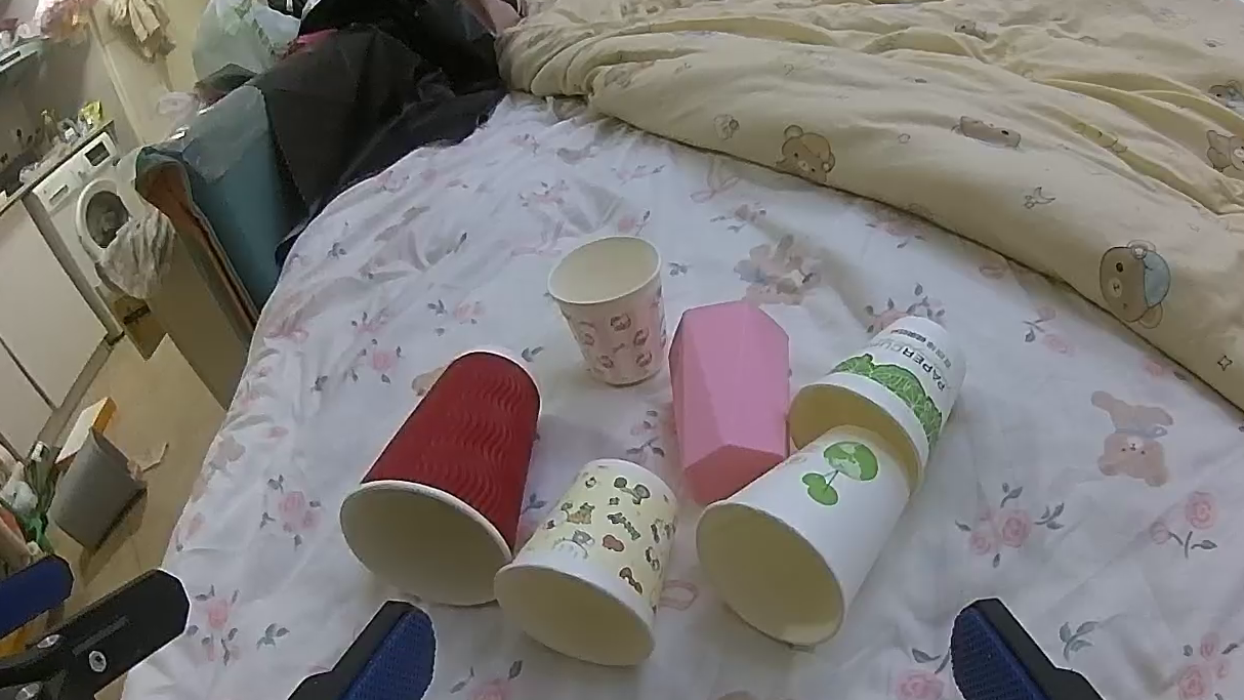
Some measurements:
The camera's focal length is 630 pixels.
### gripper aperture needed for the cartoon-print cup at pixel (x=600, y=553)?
57 millimetres

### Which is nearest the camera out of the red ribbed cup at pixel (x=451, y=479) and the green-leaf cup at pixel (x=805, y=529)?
The green-leaf cup

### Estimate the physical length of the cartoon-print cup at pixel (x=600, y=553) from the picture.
90 millimetres

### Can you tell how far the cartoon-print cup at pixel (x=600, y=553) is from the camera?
237 millimetres

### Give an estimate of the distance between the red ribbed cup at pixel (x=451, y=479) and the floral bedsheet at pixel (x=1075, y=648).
279 millimetres

